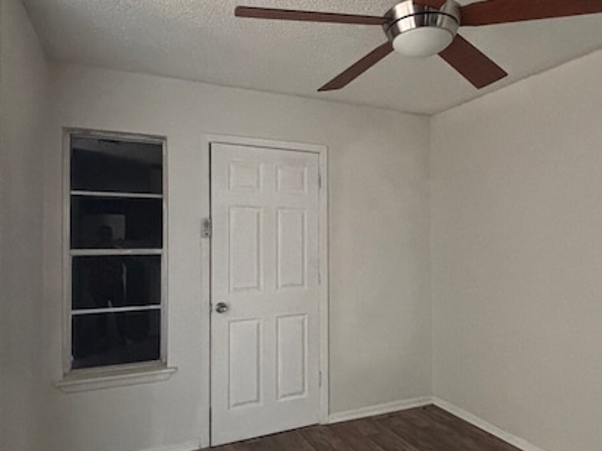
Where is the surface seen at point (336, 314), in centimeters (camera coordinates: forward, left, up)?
(326, -29, -71)

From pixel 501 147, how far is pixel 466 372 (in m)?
1.77

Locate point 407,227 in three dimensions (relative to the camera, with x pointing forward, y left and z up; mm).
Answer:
(3537, -942, -24)

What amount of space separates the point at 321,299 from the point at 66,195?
188 centimetres

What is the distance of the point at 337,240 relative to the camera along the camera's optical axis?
330 centimetres

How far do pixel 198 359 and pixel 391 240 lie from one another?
179 cm

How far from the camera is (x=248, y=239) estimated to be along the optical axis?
3.04m

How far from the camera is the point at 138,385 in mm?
2727

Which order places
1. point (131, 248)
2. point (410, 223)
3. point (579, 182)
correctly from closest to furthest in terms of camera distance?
point (579, 182) → point (131, 248) → point (410, 223)

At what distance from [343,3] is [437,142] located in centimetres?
196

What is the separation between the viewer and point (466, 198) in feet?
10.7

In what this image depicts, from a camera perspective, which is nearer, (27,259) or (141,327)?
(27,259)

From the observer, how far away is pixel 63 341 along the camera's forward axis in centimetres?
261

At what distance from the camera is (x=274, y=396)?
3052mm

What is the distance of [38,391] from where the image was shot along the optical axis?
2.44 metres

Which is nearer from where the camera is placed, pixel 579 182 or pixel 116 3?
pixel 116 3

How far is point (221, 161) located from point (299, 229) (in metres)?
0.76

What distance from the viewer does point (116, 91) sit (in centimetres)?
275

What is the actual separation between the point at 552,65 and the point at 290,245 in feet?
6.97

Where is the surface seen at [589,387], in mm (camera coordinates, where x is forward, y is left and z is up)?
(2298, -1699, -952)

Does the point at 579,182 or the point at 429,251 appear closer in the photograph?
the point at 579,182

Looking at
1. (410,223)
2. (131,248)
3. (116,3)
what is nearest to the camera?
(116,3)

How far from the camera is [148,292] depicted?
113 inches
